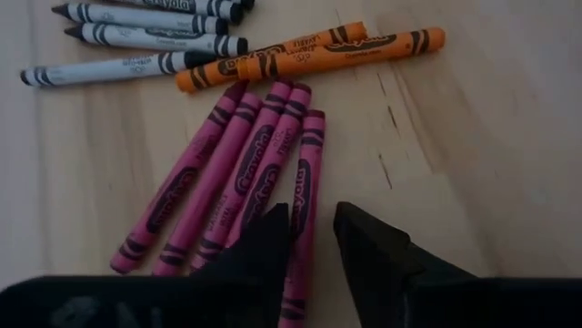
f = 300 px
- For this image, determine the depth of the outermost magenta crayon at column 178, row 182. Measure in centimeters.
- 11.3 cm.
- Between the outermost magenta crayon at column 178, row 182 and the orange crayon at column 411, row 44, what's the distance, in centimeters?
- 10.6 cm.
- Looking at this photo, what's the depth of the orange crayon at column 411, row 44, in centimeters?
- 11.6 cm.
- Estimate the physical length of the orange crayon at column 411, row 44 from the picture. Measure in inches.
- 3.3 in.
